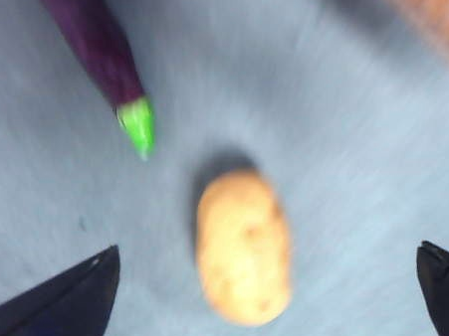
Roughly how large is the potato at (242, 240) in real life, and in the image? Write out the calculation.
Physical span ≈ 8.9 cm
Edges: (241, 170), (245, 324)
Span in the image = √((245 − 241)² + (324 − 170)²) = 154 px
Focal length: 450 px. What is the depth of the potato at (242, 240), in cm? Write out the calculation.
Depth = focal length × physical span ÷ span in the image = 450 × 8.9 ÷ 154 = 26.0 cm
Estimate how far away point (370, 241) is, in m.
0.31
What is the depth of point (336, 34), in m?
0.31
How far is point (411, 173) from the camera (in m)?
0.31
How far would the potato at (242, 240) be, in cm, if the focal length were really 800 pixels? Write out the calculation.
Depth = focal length × physical span ÷ span in the image = 800 × 8.9 ÷ 154 = 46.2 cm
